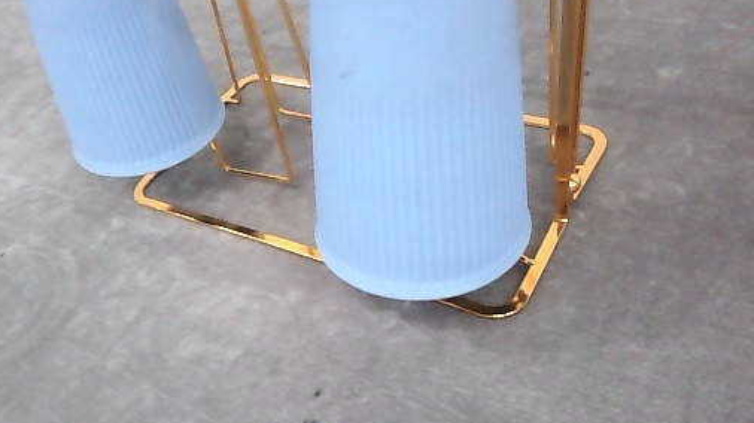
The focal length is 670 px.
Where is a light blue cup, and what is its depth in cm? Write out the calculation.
Pixel: (423, 219)
Opposite edges: (314, 118), (522, 111)
Span in the image = sqrt((522 - 314)^2 + (118 - 111)^2) = 208 px
Actual span: about 6.7 cm
Depth = focal length * actual span / span in the image = 670 * 6.7 / 208 = 21.6 cm
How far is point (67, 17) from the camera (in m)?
0.283
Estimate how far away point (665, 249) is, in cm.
28.1
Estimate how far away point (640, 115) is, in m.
0.337
